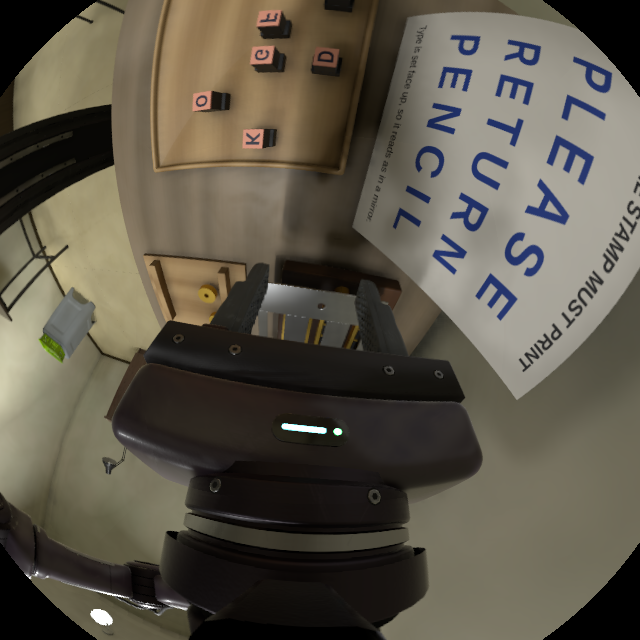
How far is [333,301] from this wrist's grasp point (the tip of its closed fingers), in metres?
0.06

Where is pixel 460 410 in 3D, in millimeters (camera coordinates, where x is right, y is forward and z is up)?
(46, 64, -30)

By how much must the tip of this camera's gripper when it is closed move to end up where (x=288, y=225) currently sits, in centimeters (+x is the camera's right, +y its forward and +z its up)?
(-2.7, 6.0, 7.0)

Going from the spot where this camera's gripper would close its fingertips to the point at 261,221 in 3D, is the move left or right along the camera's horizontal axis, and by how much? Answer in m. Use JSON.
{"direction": "left", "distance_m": 0.055}

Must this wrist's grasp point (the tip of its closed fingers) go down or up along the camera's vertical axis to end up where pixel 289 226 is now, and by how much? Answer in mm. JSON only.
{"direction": "up", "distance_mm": 69}

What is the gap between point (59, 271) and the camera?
1147 mm

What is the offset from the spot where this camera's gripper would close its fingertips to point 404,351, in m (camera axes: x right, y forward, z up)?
(0.044, -0.058, -0.040)

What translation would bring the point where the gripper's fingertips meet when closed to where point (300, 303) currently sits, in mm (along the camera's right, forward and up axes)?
(-14, 57, -10)

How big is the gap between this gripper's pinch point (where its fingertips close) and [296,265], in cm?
8.8

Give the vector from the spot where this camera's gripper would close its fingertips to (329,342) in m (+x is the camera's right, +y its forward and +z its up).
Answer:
(0.015, 0.097, -0.050)

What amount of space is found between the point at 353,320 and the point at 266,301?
8.7cm

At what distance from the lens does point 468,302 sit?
0.13m

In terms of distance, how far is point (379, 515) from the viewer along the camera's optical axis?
34 mm

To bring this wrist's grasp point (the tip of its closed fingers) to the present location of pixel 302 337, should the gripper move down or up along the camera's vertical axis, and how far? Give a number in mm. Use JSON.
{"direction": "down", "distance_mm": 44}

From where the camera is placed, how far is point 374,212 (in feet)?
0.60

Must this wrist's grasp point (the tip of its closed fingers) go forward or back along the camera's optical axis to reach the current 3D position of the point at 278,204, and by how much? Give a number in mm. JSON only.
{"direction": "forward", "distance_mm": 44}

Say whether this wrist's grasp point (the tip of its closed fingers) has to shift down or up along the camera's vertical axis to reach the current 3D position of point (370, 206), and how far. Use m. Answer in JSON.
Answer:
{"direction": "up", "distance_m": 0.073}

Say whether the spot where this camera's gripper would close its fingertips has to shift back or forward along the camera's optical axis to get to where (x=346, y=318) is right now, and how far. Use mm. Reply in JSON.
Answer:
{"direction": "forward", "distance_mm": 69}

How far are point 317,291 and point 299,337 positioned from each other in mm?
68
